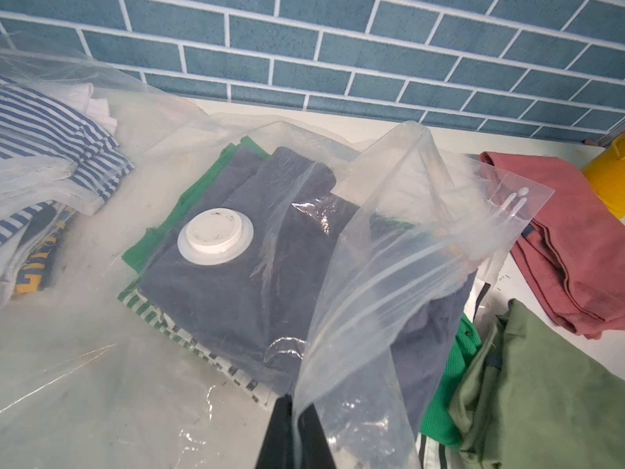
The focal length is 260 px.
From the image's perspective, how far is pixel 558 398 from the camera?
0.764 feet

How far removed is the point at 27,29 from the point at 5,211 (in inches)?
9.99

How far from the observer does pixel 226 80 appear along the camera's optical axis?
0.385 metres

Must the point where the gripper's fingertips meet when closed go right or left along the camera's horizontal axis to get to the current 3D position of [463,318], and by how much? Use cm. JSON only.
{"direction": "right", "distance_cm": 14.2}

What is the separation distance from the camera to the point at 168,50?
1.122 feet

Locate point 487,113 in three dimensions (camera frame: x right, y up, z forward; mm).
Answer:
(312, 202, 502)

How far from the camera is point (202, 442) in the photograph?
7.12 inches

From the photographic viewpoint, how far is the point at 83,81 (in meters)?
0.318

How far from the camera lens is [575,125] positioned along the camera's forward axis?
552 millimetres

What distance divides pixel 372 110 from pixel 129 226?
40.2 centimetres

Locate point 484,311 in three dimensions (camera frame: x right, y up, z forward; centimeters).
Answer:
(18.4, -7.8, 29.6)

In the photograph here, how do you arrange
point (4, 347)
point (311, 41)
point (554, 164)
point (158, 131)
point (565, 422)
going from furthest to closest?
point (554, 164) → point (311, 41) → point (158, 131) → point (565, 422) → point (4, 347)

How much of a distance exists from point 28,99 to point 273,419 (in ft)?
1.268

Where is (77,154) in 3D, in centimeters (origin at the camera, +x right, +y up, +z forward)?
(-24.8, 7.9, 25.9)

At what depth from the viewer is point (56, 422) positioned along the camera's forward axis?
168mm

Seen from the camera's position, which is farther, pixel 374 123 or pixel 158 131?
pixel 374 123

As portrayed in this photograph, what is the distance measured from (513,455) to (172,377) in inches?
10.01

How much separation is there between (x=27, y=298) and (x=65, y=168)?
11.8 cm

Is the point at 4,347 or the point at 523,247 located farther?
the point at 523,247

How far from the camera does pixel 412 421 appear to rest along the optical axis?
183mm

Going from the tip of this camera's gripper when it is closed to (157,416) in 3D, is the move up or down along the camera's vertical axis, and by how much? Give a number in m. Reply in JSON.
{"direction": "down", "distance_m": 0.074}

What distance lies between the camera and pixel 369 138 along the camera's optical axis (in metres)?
0.423

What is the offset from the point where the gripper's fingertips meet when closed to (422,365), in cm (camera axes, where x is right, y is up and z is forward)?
(8.8, -3.9, 10.6)

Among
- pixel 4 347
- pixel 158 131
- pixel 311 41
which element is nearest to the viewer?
pixel 4 347

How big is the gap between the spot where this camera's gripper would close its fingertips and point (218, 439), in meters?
0.140

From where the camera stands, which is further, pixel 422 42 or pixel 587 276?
pixel 422 42
